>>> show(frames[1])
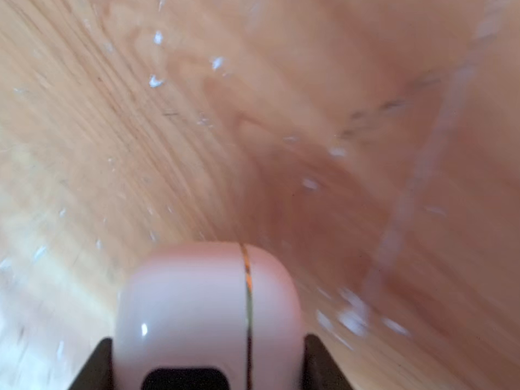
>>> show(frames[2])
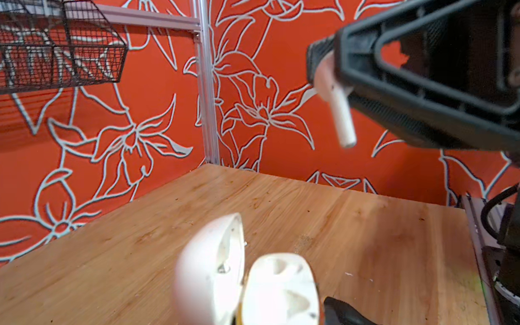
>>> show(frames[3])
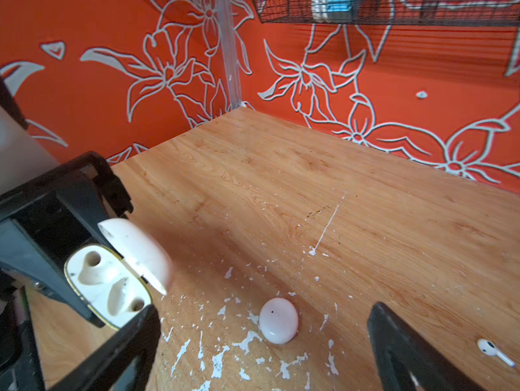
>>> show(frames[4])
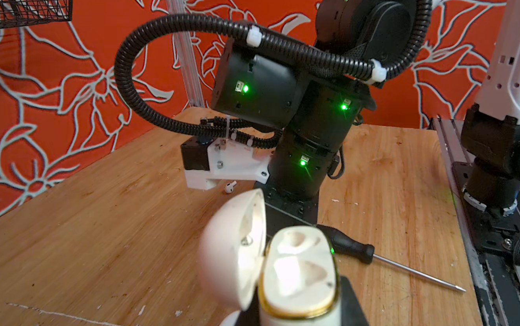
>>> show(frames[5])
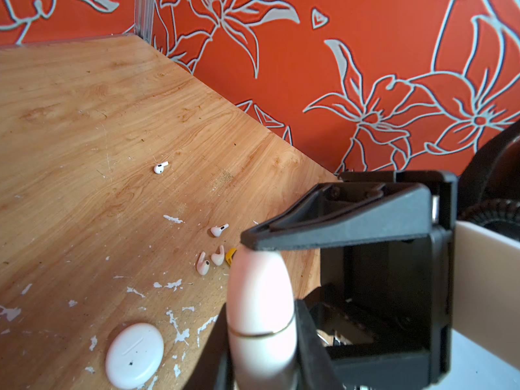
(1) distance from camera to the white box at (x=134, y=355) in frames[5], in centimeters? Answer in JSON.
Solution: {"answer_cm": 21.4}
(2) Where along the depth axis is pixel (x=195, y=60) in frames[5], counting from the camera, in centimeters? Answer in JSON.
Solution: {"answer_cm": 65.0}
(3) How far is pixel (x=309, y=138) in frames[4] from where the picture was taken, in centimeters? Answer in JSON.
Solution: {"answer_cm": 22.2}
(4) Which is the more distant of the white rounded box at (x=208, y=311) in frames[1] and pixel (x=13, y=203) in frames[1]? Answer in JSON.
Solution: {"answer": "pixel (x=13, y=203) in frames[1]"}
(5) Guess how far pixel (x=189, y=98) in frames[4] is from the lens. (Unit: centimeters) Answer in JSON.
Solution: {"answer_cm": 91.1}
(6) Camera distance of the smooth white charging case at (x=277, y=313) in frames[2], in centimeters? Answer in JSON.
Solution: {"answer_cm": 6.7}
